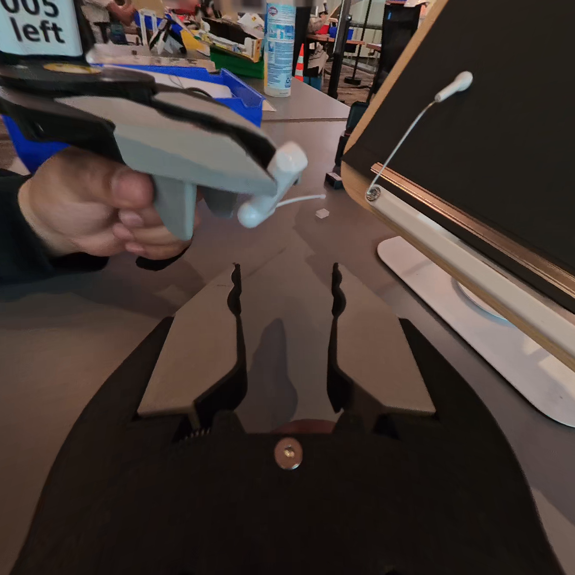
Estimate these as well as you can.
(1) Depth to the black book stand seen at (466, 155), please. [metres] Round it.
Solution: 0.16 m
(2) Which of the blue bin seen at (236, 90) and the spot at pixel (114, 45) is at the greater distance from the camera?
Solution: The spot at pixel (114, 45)
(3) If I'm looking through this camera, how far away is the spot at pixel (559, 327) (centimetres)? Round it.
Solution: 12 cm
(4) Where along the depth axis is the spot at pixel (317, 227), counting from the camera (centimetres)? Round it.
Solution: 32 cm
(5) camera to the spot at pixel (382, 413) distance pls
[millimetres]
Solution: 62 mm
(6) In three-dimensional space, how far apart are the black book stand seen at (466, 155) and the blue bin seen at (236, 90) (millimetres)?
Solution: 401 mm
